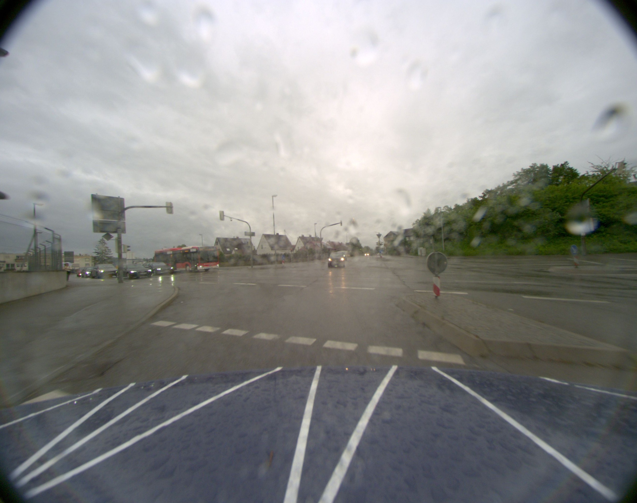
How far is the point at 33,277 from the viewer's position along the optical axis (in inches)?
353

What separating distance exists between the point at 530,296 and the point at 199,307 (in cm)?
1079

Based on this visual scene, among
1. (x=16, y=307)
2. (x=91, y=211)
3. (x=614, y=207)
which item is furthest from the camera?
(x=614, y=207)

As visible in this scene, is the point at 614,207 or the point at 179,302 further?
the point at 614,207

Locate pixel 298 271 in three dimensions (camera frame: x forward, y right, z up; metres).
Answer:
(19.06, -1.76, -1.49)

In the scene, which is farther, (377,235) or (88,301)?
(377,235)

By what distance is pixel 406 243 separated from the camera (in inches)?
2379

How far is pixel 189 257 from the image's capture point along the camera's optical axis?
1157 inches

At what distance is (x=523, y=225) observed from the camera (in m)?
30.5

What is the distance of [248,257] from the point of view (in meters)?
46.9

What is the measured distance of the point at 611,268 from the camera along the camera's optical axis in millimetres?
11938

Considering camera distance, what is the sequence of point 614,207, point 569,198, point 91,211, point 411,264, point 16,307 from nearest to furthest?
point 16,307 < point 91,211 < point 411,264 < point 614,207 < point 569,198

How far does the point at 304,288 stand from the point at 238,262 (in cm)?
4072

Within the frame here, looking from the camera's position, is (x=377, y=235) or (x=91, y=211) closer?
(x=91, y=211)

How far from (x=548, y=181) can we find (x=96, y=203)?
5445 centimetres

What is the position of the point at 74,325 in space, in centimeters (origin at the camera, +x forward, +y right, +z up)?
(548, -601, -174)

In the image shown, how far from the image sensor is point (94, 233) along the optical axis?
50.0ft

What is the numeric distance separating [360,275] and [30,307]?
557 inches

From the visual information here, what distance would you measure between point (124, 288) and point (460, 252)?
124ft

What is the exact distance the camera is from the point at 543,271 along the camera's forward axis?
508 inches

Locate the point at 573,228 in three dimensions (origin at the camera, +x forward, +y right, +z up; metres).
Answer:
(26.03, 29.49, 2.92)

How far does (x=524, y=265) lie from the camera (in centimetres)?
1638

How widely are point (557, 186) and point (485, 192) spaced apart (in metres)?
16.7
